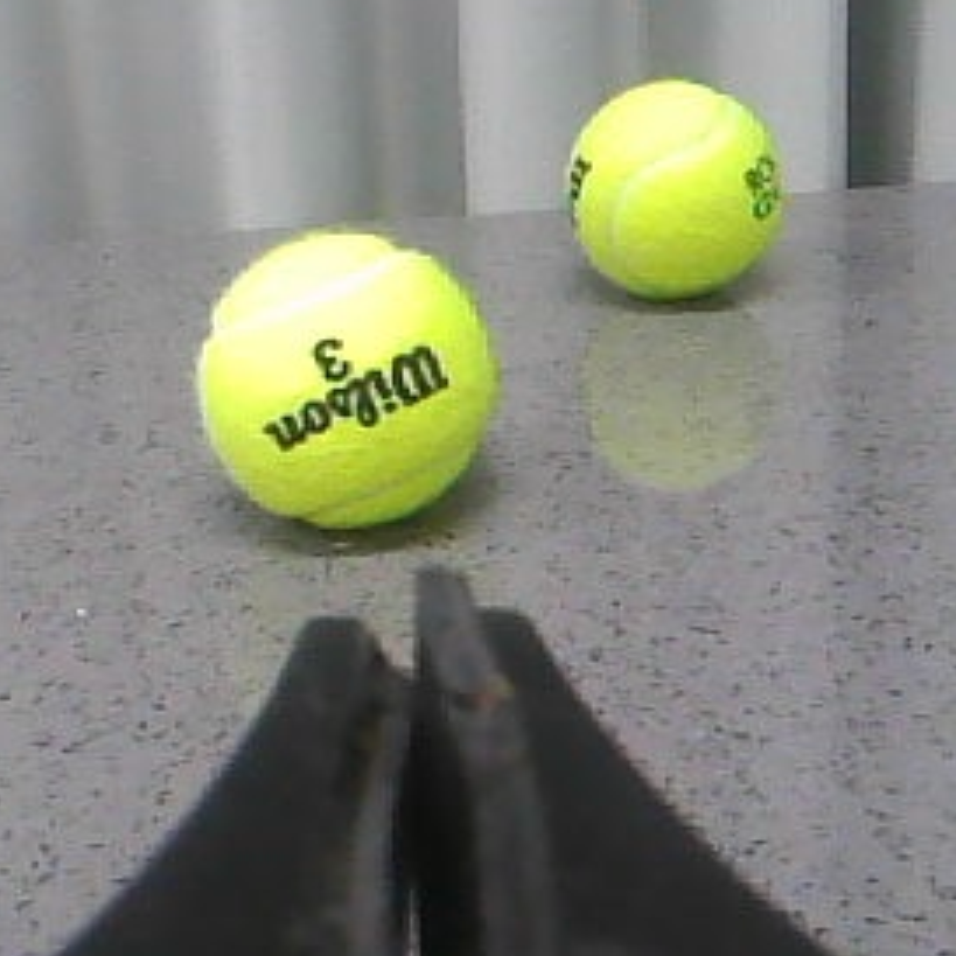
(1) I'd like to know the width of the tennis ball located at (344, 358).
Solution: Around 65 mm
